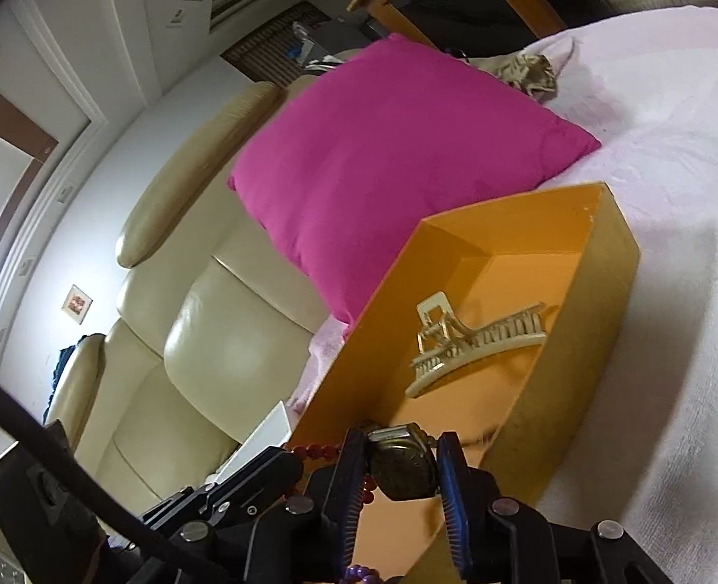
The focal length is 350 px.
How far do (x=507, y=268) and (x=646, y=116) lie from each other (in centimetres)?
29.6

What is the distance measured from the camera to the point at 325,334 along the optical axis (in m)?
0.466

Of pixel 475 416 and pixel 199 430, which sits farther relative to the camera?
pixel 199 430

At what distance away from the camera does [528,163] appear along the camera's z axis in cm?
32.0

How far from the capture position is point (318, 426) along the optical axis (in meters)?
0.293

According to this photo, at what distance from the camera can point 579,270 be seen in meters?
0.138

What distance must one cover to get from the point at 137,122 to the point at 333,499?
450.0 cm

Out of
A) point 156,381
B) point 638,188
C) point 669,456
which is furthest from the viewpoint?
point 156,381

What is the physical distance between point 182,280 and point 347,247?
0.403 metres

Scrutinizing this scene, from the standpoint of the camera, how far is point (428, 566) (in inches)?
4.39

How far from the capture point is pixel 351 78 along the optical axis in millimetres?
403

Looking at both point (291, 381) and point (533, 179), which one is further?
point (291, 381)

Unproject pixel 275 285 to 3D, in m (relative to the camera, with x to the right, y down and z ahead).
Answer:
(-0.121, -0.011, 0.498)

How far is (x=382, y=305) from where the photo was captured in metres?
0.312

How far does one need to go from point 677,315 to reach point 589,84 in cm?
37.7

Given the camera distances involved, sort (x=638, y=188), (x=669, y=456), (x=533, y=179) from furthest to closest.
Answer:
(x=533, y=179) > (x=638, y=188) > (x=669, y=456)

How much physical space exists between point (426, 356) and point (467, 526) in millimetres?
151

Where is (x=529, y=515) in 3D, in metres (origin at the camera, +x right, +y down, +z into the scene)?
(0.038, 0.050, 0.061)

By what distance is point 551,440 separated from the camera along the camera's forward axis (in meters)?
0.136

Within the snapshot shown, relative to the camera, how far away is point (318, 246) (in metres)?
0.380

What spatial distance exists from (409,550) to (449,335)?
14.1cm

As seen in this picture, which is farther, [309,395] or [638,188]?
[309,395]

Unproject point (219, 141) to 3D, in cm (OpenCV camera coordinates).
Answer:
(-28.4, -31.1, 62.6)
